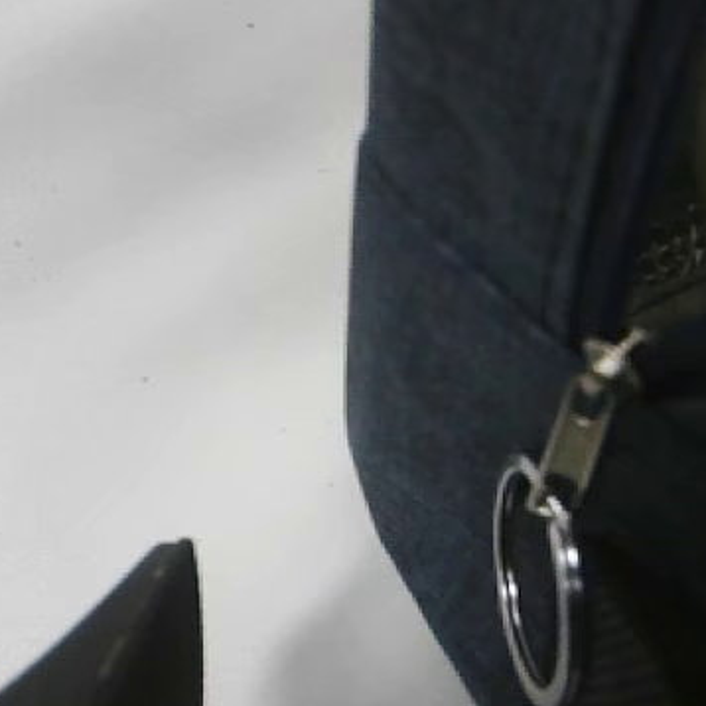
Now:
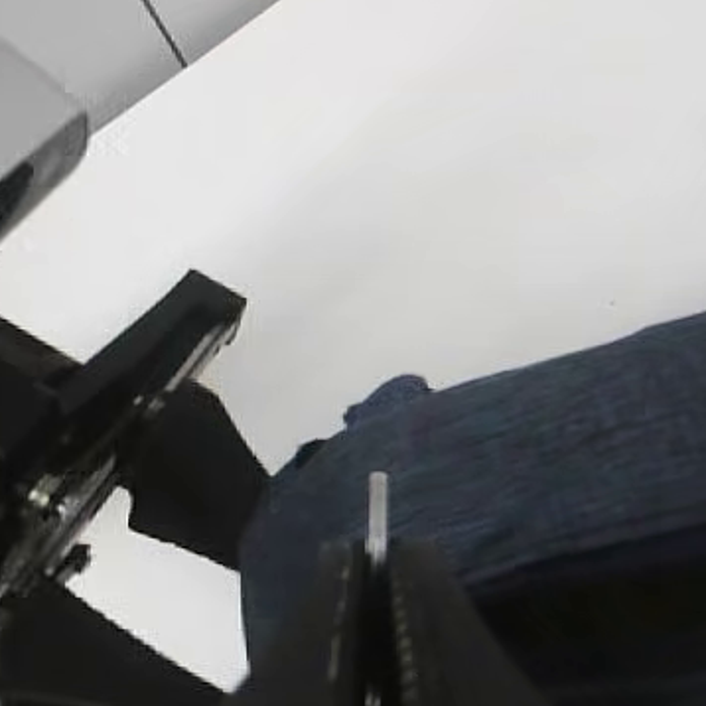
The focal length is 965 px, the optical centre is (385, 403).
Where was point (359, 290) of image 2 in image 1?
out of view
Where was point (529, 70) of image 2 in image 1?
out of view
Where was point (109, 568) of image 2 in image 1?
out of view
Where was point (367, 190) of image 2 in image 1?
out of view
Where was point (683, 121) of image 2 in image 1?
out of view
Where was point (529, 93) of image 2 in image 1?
out of view
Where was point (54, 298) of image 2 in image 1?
out of view
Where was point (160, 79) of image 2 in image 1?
out of view
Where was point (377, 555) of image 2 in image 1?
on the gripper
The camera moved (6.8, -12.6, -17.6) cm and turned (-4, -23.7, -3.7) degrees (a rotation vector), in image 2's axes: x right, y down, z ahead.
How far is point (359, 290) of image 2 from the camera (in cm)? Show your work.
Match in image 1: out of view, so can't triangulate
Depth ≈ 50.8 cm
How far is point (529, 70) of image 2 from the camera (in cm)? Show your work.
Match in image 1: out of view, so can't triangulate
Depth ≈ 56.4 cm
